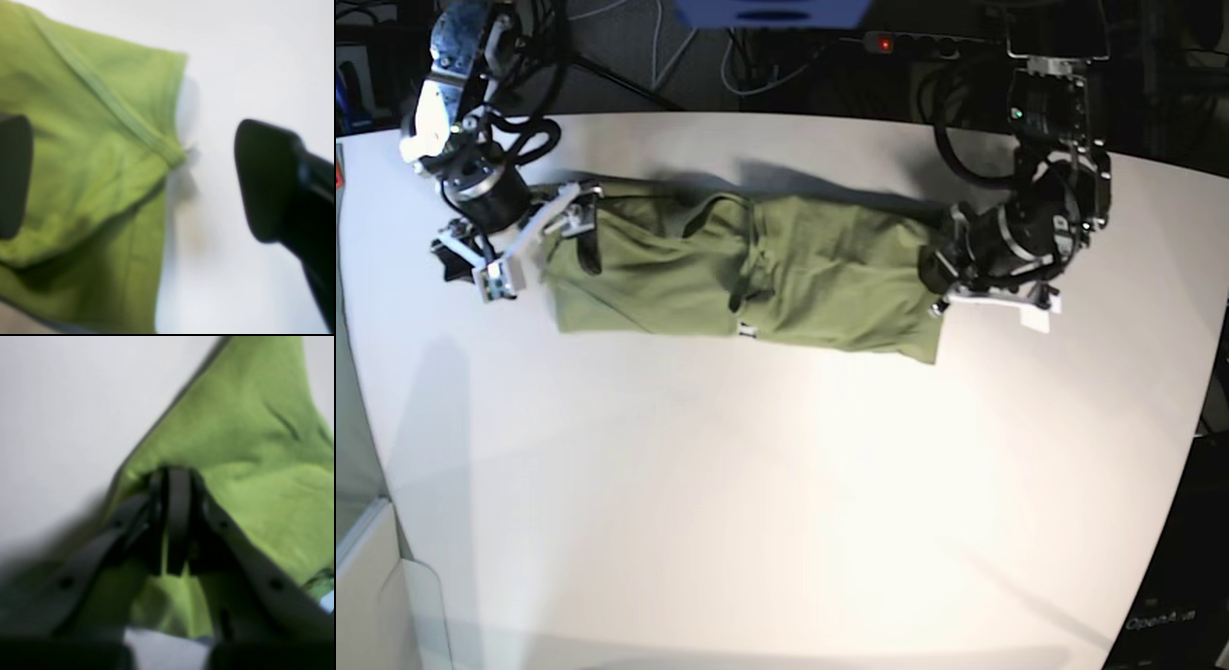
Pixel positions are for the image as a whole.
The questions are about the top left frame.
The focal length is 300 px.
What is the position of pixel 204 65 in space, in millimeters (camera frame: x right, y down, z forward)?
(24, -68, 201)

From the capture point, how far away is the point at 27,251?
0.433ft

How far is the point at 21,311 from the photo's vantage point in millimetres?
154

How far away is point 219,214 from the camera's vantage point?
0.185 metres

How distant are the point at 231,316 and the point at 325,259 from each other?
0.126 metres

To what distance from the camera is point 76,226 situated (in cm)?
13.1

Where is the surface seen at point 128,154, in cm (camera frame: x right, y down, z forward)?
(-1.9, -0.6, 14.2)

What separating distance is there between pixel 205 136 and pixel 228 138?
0.015 metres

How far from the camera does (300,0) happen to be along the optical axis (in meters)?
0.222

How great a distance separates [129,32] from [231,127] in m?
0.092

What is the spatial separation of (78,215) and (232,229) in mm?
96

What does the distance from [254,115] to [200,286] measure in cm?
11.3

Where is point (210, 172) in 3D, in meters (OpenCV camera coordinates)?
(0.026, 0.004, 0.189)

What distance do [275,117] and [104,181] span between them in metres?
0.127

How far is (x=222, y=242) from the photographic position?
0.182 m

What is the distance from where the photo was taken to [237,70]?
8.07 inches

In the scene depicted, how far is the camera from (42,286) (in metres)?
0.144

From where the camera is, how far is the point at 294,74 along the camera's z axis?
0.695 ft
